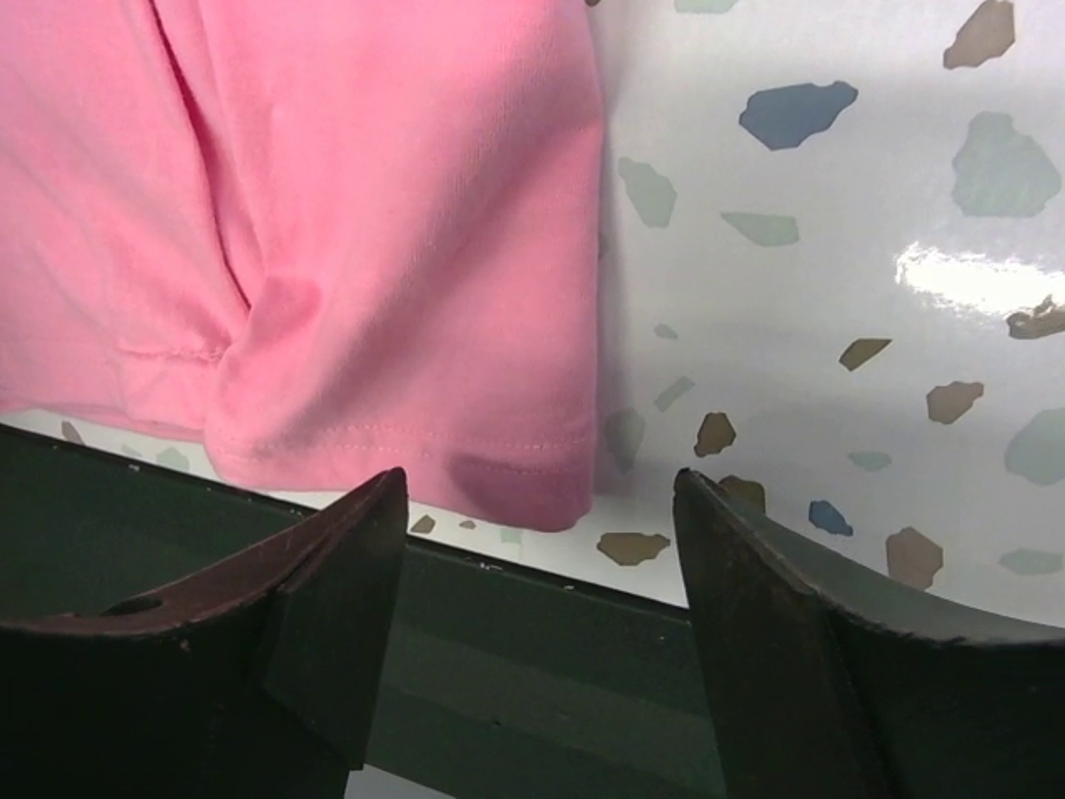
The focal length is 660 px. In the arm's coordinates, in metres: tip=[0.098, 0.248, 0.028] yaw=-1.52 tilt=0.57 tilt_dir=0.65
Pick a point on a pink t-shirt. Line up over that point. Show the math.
Pink t-shirt: at (297, 225)
Where the gripper would land: (550, 473)
Error right in the image ≈ -0.070 m
Error up in the image ≈ 0.053 m
Image right, in the arm's axes = (cos(yaw), sin(yaw)) = (cos(-1.52), sin(-1.52)) = (0.051, -0.999)
Image up, in the arm's axes = (-sin(yaw), cos(yaw)) = (0.999, 0.051)
Move = error right × image right + error up × image up = -0.070 × (0.051, -0.999) + 0.053 × (0.999, 0.051) = (0.049, 0.073) m
New position = tip + move = (0.098, 0.248) + (0.049, 0.073) = (0.147, 0.321) m
Length of the move = √(0.049² + 0.073²) = 0.088 m
Lined up before moving (within 0.02 m)? 0.088 ≥ 0.02, so no
